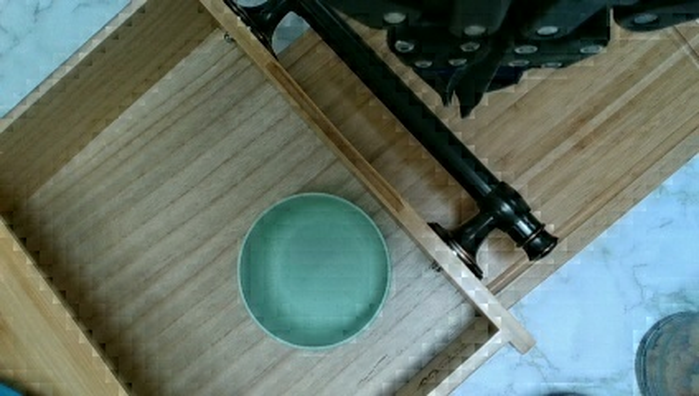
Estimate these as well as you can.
Input: Which one is deeper in the image, the board at (592, 141) or the black handle at (429, 131)?
Output: The more distant is the board.
Input: Tell me: the drawer at (147, 205) or the point at (328, 27), which is nearer the camera?
Output: That would be the point at (328, 27).
Input: Tell me how far into the scene the point at (114, 210) sits, measured from the camera. Round it.
Output: Roughly 44 centimeters from the viewpoint.
Input: Please tell me the depth of the point at (170, 301) as seen from the camera. Round it.
Output: I'd say 43 centimeters.
Input: Of the point at (510, 146) and the point at (351, 149), which one is farther from the camera?
Output: That would be the point at (510, 146).
Input: Along the viewing direction, how far away is the point at (363, 372)? Round it.
Output: Somewhere near 40 centimeters.
Input: How distant is the point at (363, 372) from the drawer at (147, 205)? Round it.
Output: Looks like 23 centimeters.
Input: Give the depth of the point at (94, 362) relative to the camera. Round it.
Output: The point at (94, 362) sits about 31 centimeters away.
